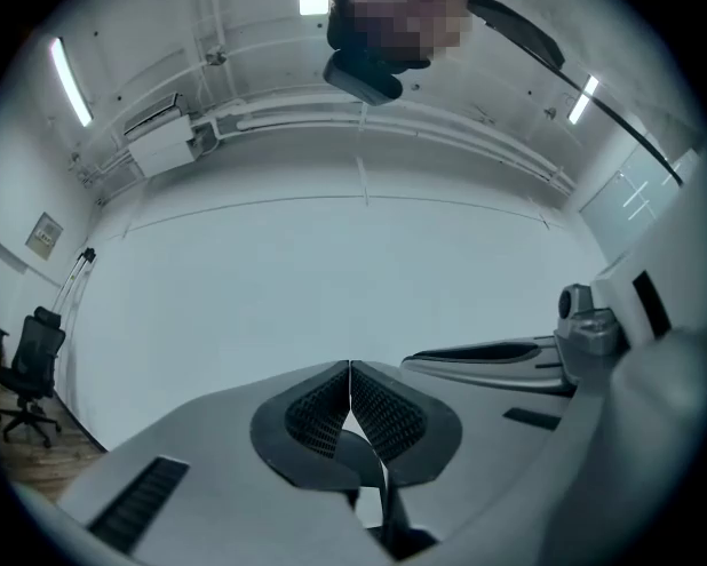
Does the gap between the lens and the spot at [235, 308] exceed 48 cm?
yes
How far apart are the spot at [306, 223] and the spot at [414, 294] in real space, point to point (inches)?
~34.2 in
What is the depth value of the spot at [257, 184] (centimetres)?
Approximately 127.8 cm.
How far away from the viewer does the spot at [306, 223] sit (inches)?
The depth is 45.2 in.
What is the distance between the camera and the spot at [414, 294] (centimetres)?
It's about 101.9 cm away.
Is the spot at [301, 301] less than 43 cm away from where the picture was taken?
no
